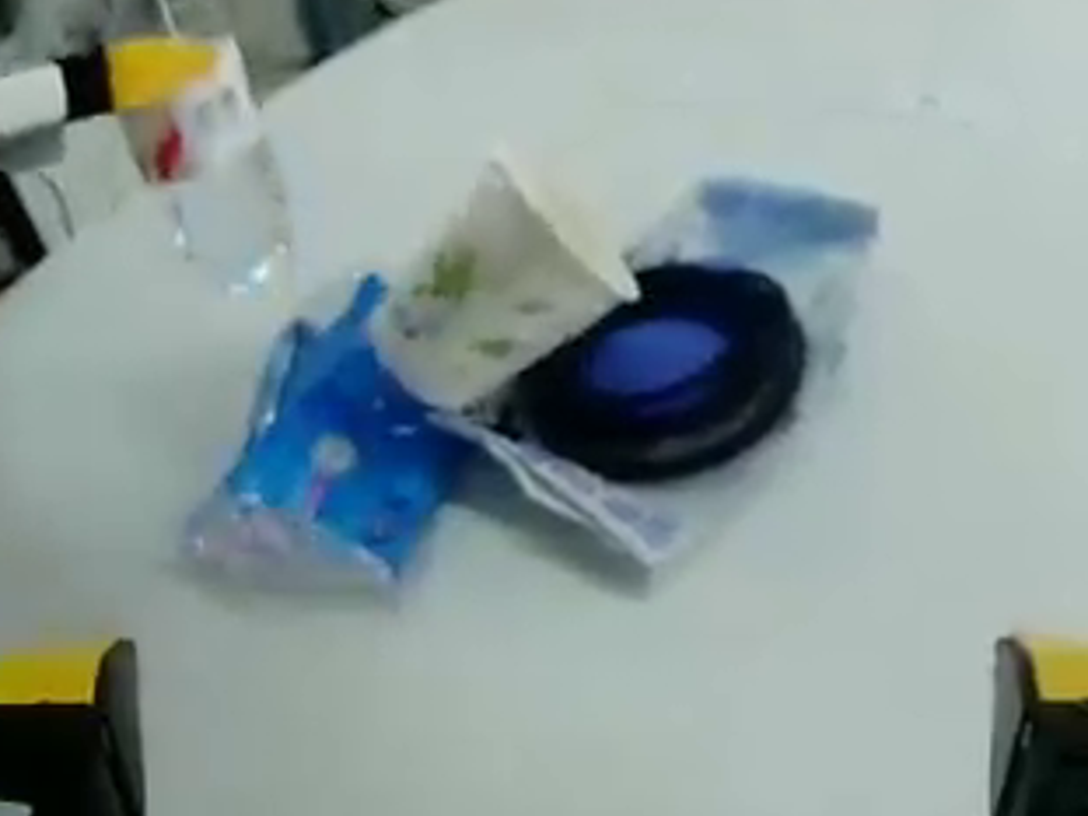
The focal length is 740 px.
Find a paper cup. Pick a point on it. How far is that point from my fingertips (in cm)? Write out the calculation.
Where the fingertips would meet: pixel (618, 632), depth ≈ 12.8 cm
Paper cup: pixel (523, 271), depth ≈ 23.9 cm
Forward = object depth − fingertip depth = 23.9 − 12.8 = 11.1 cm
Right of the fingertips ≈ -2.2 cm
Down from the fingertips ≈ -7.4 cm
Straight-line distance = √(forward² + right² + down²) = √(11.1² + (-2.2)² + (-7.4)²) = 13.5 cm
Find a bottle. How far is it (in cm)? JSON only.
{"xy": [218, 166], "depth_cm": 28.7}
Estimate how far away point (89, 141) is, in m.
1.758
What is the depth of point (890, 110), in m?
0.475
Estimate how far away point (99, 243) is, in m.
0.570
